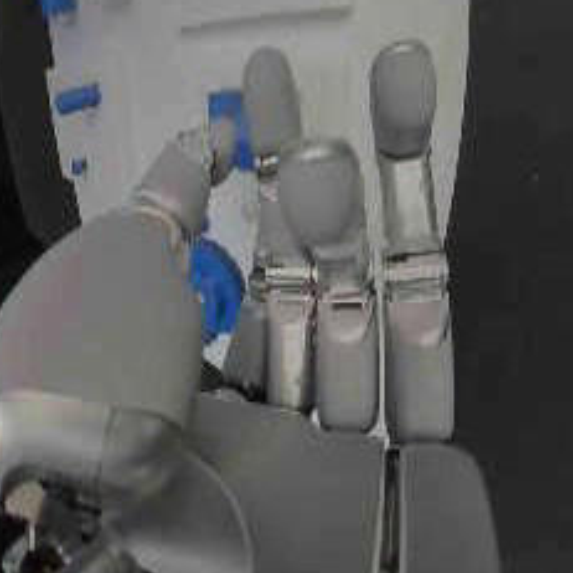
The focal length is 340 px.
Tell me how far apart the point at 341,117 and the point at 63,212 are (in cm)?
39.2

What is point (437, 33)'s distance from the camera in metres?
0.118

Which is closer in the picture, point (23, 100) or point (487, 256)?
point (487, 256)

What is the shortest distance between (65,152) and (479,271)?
1.169 feet

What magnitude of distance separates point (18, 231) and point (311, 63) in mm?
1148

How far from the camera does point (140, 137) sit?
0.222m

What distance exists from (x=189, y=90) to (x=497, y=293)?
19.4cm

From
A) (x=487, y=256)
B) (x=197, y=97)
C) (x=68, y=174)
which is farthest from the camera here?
(x=68, y=174)

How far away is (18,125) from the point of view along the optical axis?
14.72 inches

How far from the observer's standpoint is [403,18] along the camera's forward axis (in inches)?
4.76

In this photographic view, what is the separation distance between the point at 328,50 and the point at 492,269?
0.113 meters

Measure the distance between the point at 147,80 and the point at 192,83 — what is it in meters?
0.044

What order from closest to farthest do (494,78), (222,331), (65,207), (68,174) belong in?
(494,78)
(222,331)
(68,174)
(65,207)

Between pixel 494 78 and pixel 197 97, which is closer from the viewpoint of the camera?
pixel 494 78

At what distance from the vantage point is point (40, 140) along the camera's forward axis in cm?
34.2

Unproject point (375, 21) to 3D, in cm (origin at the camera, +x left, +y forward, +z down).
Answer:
(-4.3, 12.6, -8.9)

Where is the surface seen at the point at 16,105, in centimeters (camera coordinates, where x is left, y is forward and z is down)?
(40.2, 35.8, -20.8)

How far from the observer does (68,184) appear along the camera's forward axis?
0.336 meters

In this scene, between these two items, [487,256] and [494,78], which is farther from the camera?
[487,256]

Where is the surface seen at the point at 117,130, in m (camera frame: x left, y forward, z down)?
(0.132, 0.229, -0.098)

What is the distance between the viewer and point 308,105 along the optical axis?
5.96 inches

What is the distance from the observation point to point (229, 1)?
0.145m

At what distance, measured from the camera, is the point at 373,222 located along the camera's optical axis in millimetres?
163
